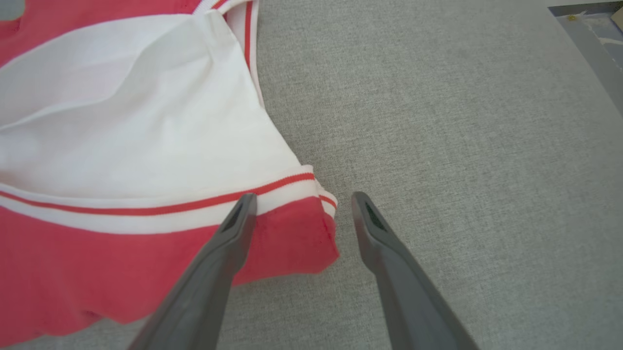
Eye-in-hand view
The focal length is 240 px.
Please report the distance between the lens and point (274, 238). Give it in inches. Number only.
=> 4.9
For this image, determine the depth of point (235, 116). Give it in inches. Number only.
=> 5.7
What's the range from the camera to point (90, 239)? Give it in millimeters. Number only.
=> 124
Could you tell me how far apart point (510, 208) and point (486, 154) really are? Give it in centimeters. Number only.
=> 3.5
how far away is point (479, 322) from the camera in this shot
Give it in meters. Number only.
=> 0.125
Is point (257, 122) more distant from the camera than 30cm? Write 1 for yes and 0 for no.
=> 0
